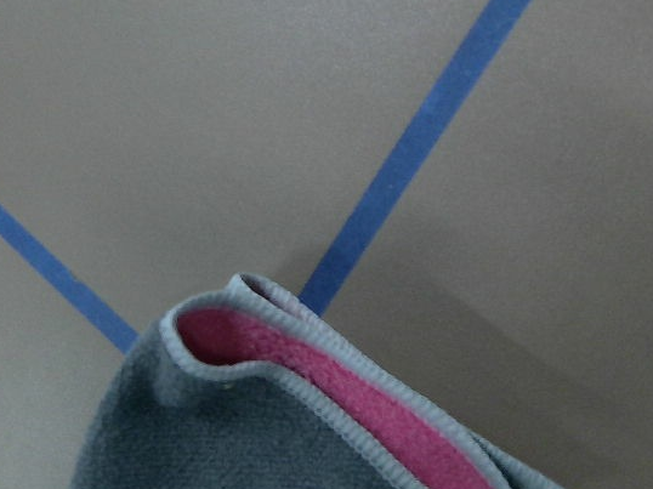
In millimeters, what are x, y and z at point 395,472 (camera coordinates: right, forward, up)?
(18, 151, -61)

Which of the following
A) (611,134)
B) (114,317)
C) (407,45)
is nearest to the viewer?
(611,134)

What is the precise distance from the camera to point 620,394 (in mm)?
145

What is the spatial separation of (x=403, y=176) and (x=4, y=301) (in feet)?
0.570

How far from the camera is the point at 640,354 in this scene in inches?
5.65

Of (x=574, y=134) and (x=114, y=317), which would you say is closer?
(x=574, y=134)

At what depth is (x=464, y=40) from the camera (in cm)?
15.9

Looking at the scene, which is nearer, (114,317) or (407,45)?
(407,45)

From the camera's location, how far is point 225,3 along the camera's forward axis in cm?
19.0

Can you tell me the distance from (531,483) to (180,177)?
14.4 cm

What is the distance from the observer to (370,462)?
15.4cm

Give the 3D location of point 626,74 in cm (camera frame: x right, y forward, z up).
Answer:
(7.8, 14.4, 4.4)

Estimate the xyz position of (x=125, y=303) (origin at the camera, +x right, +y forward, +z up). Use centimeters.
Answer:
(-7.4, 20.7, -2.2)

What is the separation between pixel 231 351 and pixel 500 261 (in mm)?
80

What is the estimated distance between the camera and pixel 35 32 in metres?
0.224

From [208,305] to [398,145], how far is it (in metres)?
0.073

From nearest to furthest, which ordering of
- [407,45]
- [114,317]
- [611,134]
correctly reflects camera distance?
[611,134], [407,45], [114,317]

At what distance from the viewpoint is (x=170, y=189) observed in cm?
19.9

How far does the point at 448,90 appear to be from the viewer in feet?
0.528

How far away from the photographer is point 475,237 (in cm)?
15.9

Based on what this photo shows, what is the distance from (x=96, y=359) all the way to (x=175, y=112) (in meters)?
0.097

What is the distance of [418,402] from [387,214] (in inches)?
2.18

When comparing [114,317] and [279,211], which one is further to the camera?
[114,317]
